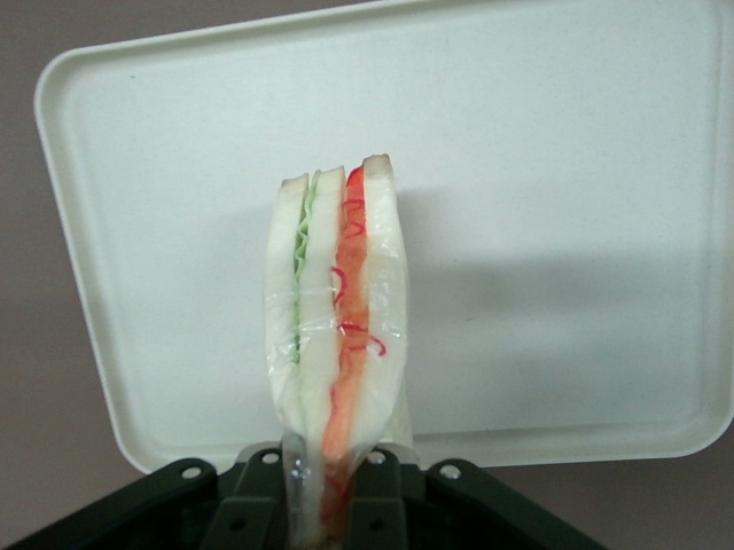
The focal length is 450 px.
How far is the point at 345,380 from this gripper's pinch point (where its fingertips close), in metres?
0.039

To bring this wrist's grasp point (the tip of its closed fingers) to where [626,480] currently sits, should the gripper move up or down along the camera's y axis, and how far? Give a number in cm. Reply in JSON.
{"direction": "down", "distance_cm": 7.3}

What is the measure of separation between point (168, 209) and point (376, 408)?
0.660 feet

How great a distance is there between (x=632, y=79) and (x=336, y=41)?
0.517 ft

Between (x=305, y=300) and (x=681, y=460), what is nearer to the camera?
(x=305, y=300)

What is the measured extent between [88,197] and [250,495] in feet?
0.802

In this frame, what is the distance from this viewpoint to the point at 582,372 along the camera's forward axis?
0.870 feet

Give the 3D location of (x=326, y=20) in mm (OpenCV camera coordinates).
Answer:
(-24, -140, 237)

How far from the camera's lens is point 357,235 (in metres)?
0.162

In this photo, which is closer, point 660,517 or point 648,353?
point 648,353

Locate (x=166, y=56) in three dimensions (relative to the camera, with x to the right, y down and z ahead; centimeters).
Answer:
(-11.4, -12.6, 24.9)

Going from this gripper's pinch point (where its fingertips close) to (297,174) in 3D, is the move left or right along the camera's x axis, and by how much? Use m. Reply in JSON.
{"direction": "left", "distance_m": 0.030}

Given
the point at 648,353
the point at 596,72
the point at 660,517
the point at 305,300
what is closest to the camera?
the point at 305,300

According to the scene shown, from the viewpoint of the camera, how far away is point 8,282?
28.7cm

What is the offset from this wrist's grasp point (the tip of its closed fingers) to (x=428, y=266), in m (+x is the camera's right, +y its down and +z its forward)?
(0.046, -0.061, 0.097)

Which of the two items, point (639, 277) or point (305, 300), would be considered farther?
point (639, 277)

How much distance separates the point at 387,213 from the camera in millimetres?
167

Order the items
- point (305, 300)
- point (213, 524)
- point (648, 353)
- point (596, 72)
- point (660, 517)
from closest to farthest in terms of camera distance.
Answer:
point (213, 524) → point (305, 300) → point (596, 72) → point (648, 353) → point (660, 517)

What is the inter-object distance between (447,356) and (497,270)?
60 millimetres

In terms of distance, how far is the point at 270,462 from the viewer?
0.115m

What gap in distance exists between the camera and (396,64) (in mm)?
240

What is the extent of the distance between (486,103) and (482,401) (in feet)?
0.571

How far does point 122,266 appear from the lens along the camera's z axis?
277 mm

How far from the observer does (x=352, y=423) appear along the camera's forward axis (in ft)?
0.413

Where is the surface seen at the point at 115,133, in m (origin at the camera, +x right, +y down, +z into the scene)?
(-0.150, -0.087, 0.260)

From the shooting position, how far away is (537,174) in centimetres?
24.5

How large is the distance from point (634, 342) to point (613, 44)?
0.538ft
